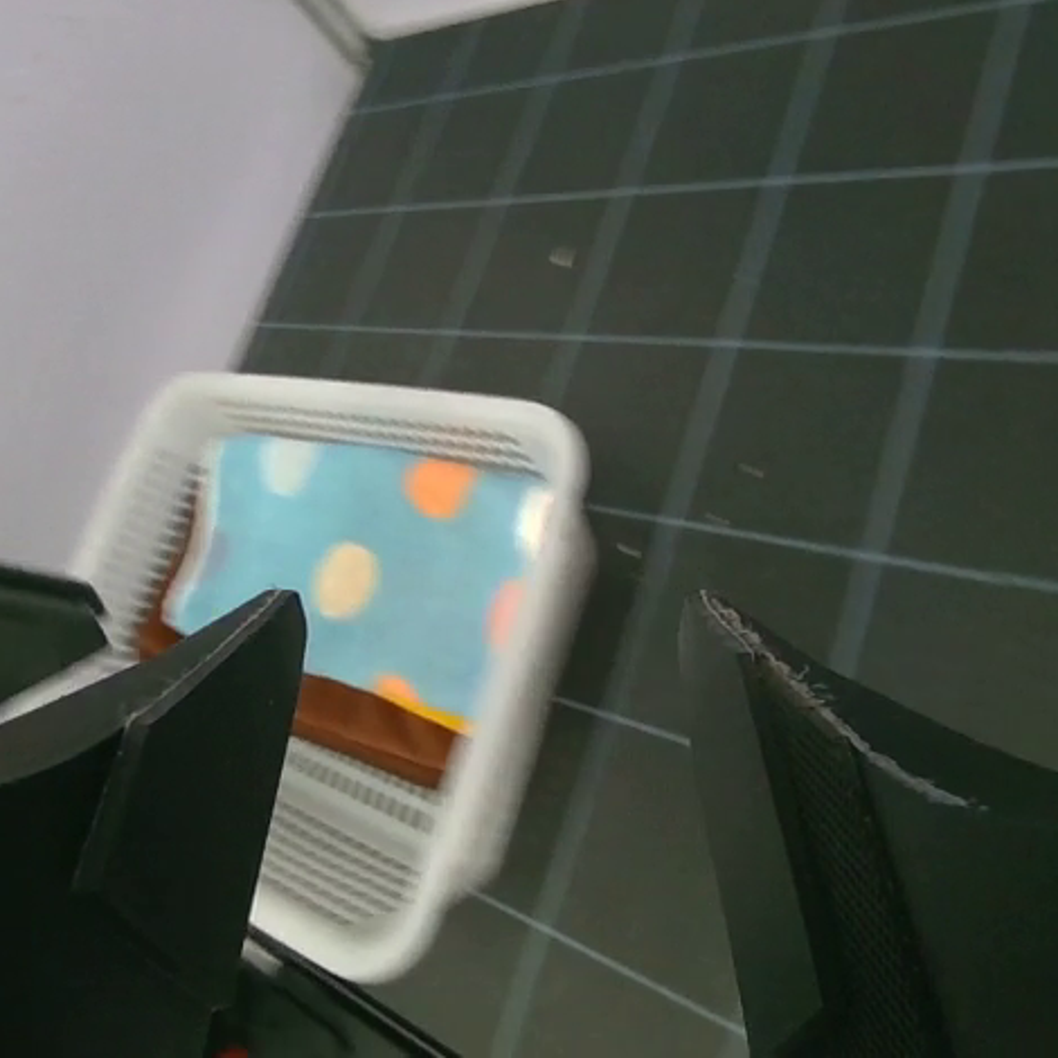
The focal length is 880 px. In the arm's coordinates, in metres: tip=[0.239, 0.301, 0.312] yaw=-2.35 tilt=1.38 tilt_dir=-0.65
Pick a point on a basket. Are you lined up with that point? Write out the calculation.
Basket: at (372, 854)
Where the gripper would land if it went straight down: (875, 825)
Gap right in the image ≈ -0.260 m
Gap up in the image ≈ -0.001 m
Image right, in the arm's axes = (cos(yaw), sin(yaw)) = (cos(-2.35), sin(-2.35)) = (-0.703, -0.711)
Image up, in the arm's axes = (-sin(yaw), cos(yaw)) = (0.711, -0.703)
Move = gap right × image right + gap up × image up = -0.260 × (-0.703, -0.711) + (-0.001) × (0.711, -0.703) = (0.182, 0.186) m
Target = tip + move = (0.239, 0.301) + (0.182, 0.186) = (0.421, 0.487) m
Distance to move = √(0.182² + 0.186²) = 0.260 m
Lined up (within 0.02 m)? 0.260 ≥ 0.02, so no
